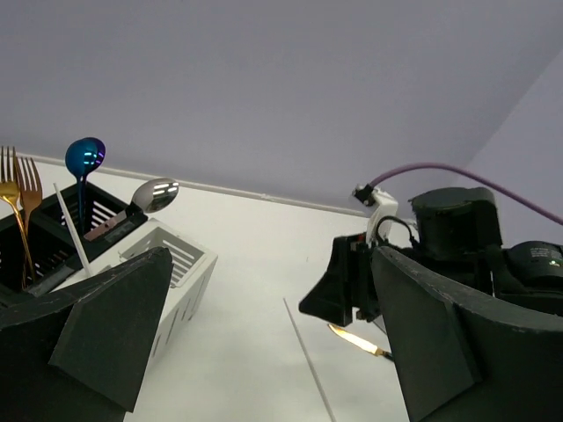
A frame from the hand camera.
> Check the photo: how much farther is the point at 302,163 than the point at 247,84? No need to be exact.
164 mm.
